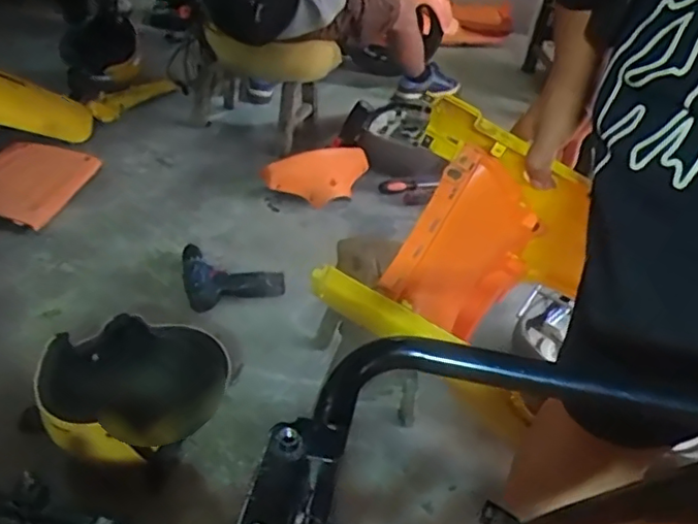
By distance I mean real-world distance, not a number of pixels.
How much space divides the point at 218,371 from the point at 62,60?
175.8 centimetres

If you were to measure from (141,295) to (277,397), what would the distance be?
448 millimetres

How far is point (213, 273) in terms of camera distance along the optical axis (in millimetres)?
1285

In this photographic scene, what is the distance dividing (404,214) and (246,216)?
1.292ft

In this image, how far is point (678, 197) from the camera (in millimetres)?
428

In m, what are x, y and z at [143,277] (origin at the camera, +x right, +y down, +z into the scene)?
(-0.442, 0.034, 1.356)

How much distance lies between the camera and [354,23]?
174.8cm

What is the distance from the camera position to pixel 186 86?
1.711 meters

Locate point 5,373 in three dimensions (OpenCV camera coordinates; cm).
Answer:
(-59.9, 19.6, 110.3)

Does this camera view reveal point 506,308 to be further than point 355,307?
Yes

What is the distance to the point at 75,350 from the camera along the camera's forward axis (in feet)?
2.975

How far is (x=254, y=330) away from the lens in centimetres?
121.4

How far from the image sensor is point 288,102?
5.938 ft

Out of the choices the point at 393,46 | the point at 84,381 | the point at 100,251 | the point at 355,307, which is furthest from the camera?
the point at 393,46

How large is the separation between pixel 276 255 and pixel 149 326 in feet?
1.364

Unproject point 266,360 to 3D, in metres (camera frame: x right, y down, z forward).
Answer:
(-0.148, 0.178, 1.142)

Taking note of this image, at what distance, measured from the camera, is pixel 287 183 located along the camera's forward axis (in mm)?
1591

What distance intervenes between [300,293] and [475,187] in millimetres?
618

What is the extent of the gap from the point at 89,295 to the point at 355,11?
3.467 feet

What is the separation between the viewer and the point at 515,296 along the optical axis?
1.150 meters

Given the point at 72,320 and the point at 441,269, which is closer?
the point at 441,269

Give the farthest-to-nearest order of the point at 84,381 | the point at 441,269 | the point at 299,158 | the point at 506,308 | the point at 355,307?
the point at 299,158, the point at 506,308, the point at 84,381, the point at 441,269, the point at 355,307
